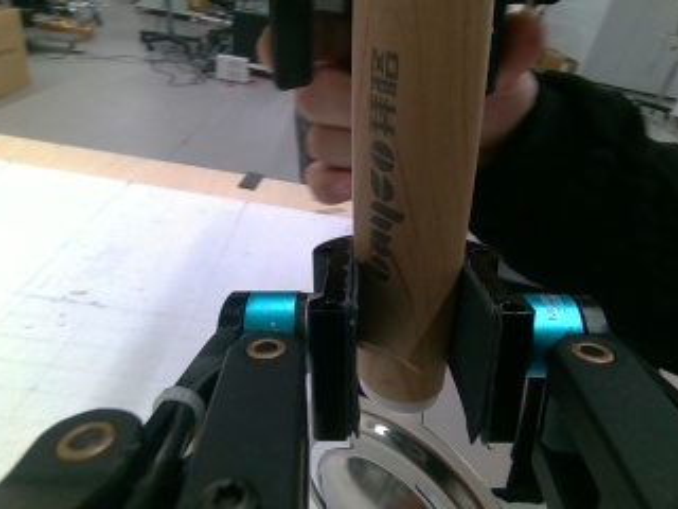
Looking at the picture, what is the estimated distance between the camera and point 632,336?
0.943ft

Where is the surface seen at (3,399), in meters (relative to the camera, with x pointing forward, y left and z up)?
(0.274, 0.196, -0.085)

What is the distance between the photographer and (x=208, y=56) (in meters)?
3.402

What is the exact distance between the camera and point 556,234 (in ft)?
0.885

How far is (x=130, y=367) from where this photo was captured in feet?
1.006

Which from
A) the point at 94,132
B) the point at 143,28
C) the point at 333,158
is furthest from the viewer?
the point at 143,28

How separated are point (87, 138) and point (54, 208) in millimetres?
1917

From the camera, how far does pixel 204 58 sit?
341.2 centimetres

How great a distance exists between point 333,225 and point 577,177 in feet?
0.935

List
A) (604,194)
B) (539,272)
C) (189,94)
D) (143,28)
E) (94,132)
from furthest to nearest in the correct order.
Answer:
1. (143,28)
2. (189,94)
3. (94,132)
4. (539,272)
5. (604,194)

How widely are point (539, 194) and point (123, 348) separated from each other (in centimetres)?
28.7

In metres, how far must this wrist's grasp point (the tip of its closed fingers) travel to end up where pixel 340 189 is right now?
0.111

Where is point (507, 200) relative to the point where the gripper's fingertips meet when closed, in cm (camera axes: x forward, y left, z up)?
(15.4, -8.5, 3.9)

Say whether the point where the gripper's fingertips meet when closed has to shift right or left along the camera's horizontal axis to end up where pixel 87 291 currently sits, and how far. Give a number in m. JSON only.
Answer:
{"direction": "left", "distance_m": 0.206}

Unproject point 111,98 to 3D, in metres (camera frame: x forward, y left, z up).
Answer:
(2.557, 1.246, 0.855)

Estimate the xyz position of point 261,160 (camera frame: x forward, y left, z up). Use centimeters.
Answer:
(221.3, 36.6, 45.0)

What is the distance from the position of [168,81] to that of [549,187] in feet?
10.345

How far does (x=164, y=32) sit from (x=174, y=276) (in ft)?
12.552

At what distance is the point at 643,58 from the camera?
143.86 inches

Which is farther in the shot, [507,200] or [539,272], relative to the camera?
[539,272]

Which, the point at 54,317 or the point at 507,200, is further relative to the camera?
the point at 54,317

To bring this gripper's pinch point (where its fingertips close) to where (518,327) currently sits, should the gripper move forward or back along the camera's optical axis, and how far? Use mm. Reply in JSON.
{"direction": "back", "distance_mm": 40}

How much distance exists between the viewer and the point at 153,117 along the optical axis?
95.83 inches

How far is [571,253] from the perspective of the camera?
27.4 centimetres

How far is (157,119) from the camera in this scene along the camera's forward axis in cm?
240.9

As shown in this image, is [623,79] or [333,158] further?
[623,79]

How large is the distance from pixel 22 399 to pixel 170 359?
0.084 meters
